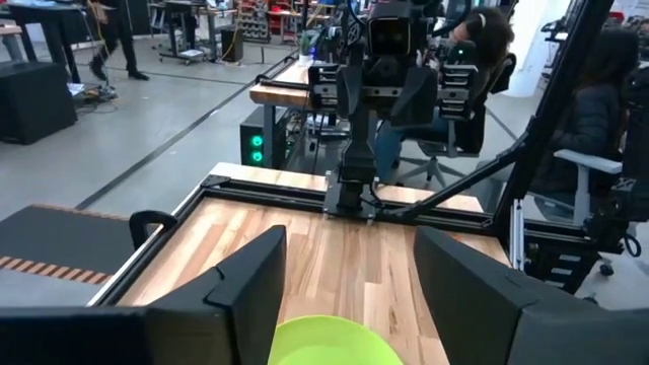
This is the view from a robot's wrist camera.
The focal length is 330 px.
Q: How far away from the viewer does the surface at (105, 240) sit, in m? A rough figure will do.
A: 1.94 m
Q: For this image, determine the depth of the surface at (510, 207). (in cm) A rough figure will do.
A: 75 cm
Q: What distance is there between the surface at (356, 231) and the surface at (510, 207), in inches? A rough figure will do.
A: 14 in
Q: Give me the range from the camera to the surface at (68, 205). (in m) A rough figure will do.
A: 2.21 m
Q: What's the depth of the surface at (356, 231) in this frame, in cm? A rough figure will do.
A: 77 cm
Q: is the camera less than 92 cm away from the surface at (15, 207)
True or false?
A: false
